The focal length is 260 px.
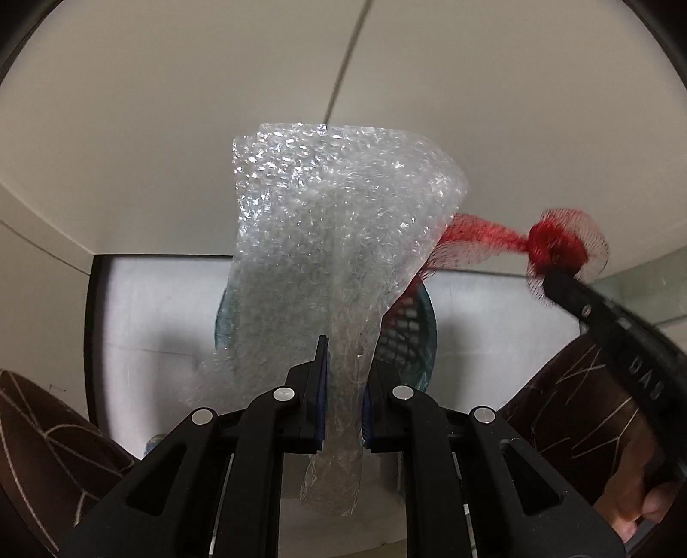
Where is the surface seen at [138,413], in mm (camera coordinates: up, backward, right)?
(-293, -404, -454)

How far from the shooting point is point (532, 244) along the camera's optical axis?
137 millimetres

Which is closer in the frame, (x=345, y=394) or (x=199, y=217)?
(x=345, y=394)

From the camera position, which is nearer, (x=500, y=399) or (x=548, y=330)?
(x=500, y=399)

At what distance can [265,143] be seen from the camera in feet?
0.577

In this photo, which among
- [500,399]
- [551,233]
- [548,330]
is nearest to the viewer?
[551,233]

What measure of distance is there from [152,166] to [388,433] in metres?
0.274

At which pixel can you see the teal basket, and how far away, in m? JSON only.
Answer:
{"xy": [423, 339], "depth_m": 0.354}

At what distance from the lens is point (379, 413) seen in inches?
2.74

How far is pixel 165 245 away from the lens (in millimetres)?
373

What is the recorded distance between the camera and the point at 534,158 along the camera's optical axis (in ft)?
0.606

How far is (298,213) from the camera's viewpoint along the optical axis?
0.150m

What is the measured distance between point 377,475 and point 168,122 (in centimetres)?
73.0

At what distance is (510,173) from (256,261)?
257mm

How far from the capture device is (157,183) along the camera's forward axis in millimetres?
213

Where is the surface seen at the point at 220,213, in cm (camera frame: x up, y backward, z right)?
(8.5, -29.6, -14.9)

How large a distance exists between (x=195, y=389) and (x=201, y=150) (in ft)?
1.558

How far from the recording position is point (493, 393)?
62.9 centimetres
